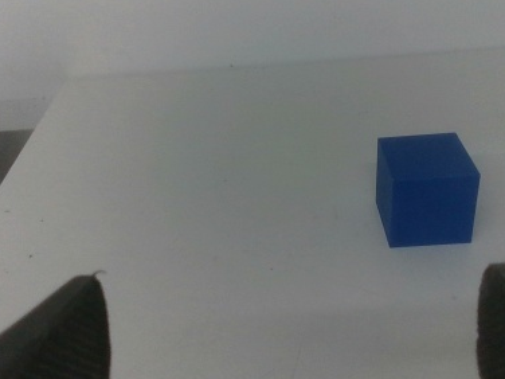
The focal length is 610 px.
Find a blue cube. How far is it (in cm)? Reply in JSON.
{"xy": [429, 176], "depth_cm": 34.9}
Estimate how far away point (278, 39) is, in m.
0.61
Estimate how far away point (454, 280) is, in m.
0.35
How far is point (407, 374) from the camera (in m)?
0.29
